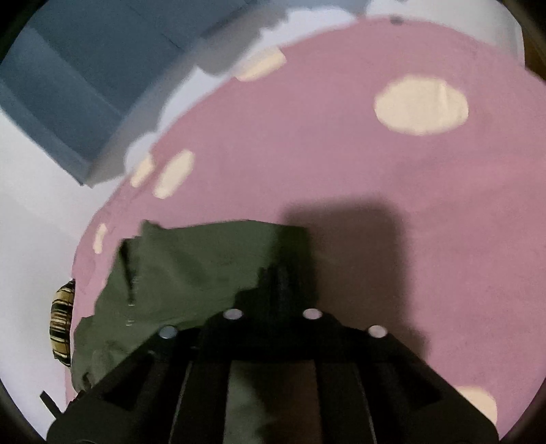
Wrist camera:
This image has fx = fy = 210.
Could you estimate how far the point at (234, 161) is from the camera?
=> About 25.5 centimeters from the camera.
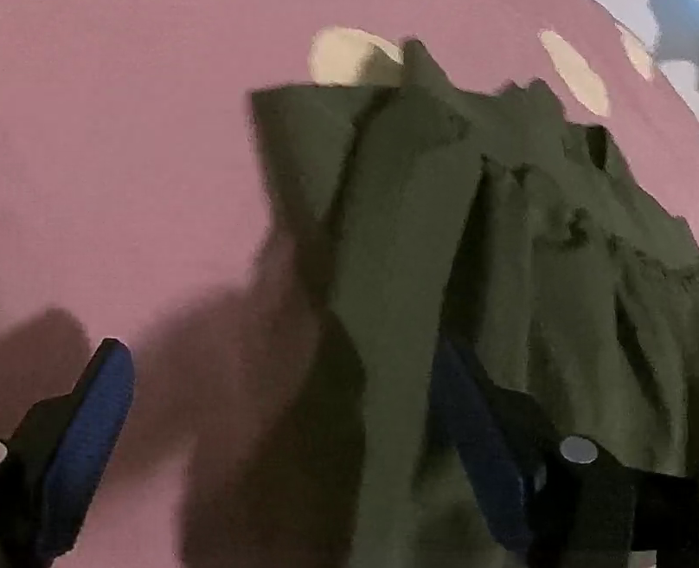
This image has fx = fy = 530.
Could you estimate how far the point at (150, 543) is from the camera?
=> About 12.3 centimeters from the camera.
